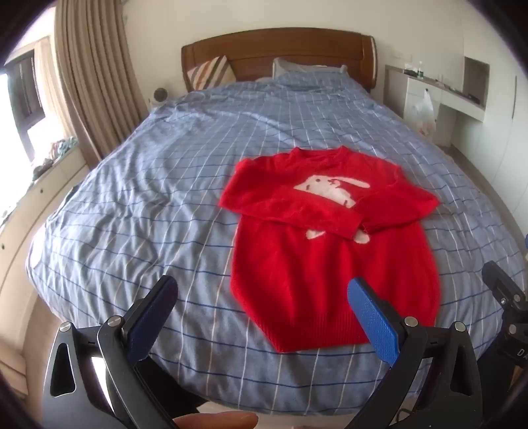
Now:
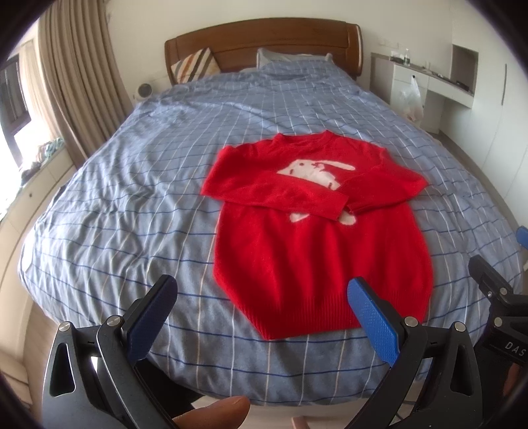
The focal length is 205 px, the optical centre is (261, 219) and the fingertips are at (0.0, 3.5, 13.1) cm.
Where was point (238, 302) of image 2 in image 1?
[253, 315]
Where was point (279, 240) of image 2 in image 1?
[295, 257]
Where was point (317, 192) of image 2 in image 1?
[333, 210]
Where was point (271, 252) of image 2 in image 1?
[287, 268]
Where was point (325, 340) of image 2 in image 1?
[334, 354]
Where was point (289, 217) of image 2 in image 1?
[306, 234]
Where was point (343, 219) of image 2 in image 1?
[357, 238]
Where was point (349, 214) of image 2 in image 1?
[363, 233]
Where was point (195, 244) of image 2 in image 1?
[212, 256]
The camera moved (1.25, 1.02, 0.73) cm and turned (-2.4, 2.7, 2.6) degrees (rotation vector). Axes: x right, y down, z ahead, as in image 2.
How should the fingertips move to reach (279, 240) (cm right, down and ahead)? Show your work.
Same point in image 1: (295, 257)
Lens distortion: small
Without the rotation = (295, 257) rotated by (2.4, -2.7, -2.6) degrees = (286, 247)
Parallax in x = 286 - 279 = 7 px, too small to triangulate
Estimated depth: about 28.7 cm
Right of the camera = (x - centre x) * depth / focal length = (279 - 261) * 28.7 / 205 = 2.5 cm
Down from the camera = (y - centre y) * depth / focal length = (240 - 219) * 28.7 / 205 = 2.9 cm
Offset = (right, down, depth) - fingertips = (2.5, 2.9, 28.7) - (0.0, 3.5, 13.1) = (2.5, -0.6, 15.6) cm
Is that point where the fingertips would close? no
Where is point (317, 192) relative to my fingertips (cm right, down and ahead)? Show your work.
Same point in image 1: (333, 210)
Lens distortion: small
Without the rotation = (333, 210) rotated by (2.4, -2.7, -2.6) degrees = (322, 199)
Parallax in y = 199 - 192 = 7 px, too small to triangulate
Estimated depth: about 33.8 cm
Right of the camera: about 9.6 cm
Down from the camera: about -4.6 cm
Offset = (right, down, depth) - fingertips = (9.6, -4.6, 33.8) - (0.0, 3.5, 13.1) = (9.6, -8.1, 20.7) cm
Is that point where the fingertips would close? no
